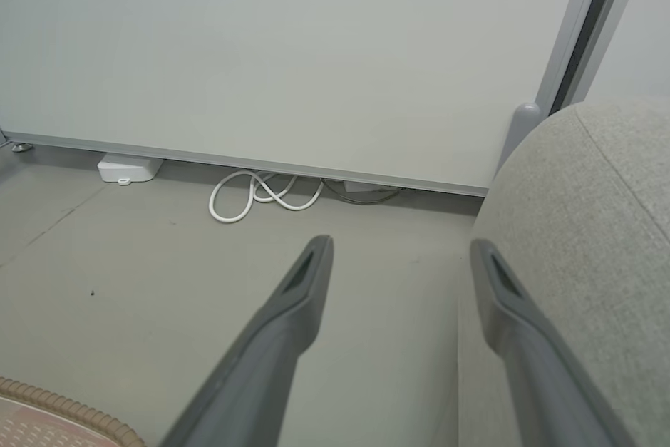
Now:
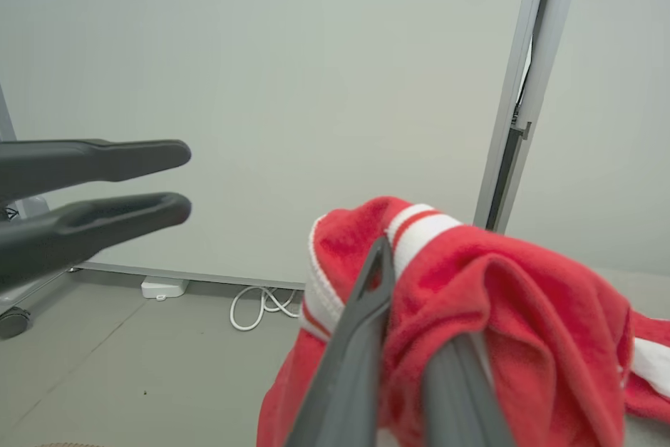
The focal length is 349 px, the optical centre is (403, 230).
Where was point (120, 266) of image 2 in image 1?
[71, 140]
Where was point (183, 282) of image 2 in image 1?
[152, 163]
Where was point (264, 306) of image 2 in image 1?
[254, 196]
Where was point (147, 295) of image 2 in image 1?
[107, 178]
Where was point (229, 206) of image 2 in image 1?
[192, 45]
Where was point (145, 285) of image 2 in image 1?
[102, 165]
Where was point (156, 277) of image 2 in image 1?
[117, 155]
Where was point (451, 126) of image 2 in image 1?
out of view
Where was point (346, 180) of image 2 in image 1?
[358, 0]
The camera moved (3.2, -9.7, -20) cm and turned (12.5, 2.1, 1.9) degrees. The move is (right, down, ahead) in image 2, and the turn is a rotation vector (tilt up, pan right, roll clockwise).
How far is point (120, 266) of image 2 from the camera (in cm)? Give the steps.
In image 1: (71, 140)
Lens distortion: too large to triangulate
Estimated depth ≈ 80.9 cm
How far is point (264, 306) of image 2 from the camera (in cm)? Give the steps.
In image 1: (254, 196)
Lens distortion: small
With the camera's turn undone = (254, 196) rotated by (-12.5, -2.1, -1.9) degrees = (238, 278)
Parallax in y = 278 − 306 = -28 px
Pixels from centre = 278 − 230 = 48 px
Depth = (focal length × move down − pixels from centre × move ahead) ÷ parallax = (349 × (-9.7) − 48 × (-20)) ÷ (-28) = (-3385.3 − (-960)) ÷ (-28) = -2425.3 ÷ (-28) = 86.6 cm
